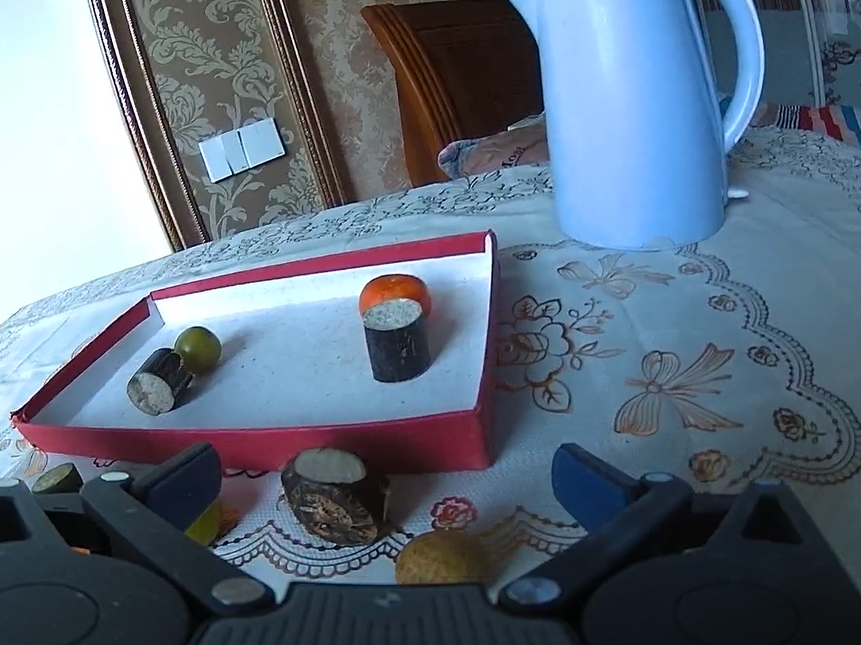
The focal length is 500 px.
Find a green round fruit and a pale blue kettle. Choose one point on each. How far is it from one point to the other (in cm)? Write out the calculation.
Green round fruit: pixel (197, 346), depth ≈ 32.5 cm
Pale blue kettle: pixel (638, 136), depth ≈ 30.0 cm
Difference in the image plane ≈ 33.6 cm
Depth difference = 32.5 - 30.0 = 2.5 cm
Total distance = √(difference in the image plane² + depth difference²) = √(33.6² + 2.5²) = 33.7 cm
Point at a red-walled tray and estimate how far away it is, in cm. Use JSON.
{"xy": [290, 385], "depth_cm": 29.2}
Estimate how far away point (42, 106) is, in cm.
74.3
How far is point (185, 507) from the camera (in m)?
0.100
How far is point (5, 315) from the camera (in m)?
0.820
